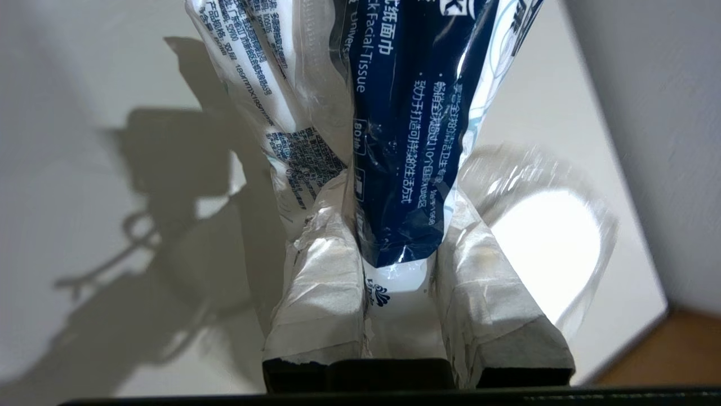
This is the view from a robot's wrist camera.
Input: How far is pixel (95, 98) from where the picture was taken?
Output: 0.348 m
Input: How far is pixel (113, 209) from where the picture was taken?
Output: 0.353 m
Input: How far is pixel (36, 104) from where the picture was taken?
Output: 0.334 m
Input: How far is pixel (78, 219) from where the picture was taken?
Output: 0.345 m
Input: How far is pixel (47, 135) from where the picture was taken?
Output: 0.337 m
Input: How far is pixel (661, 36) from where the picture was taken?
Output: 0.277 m
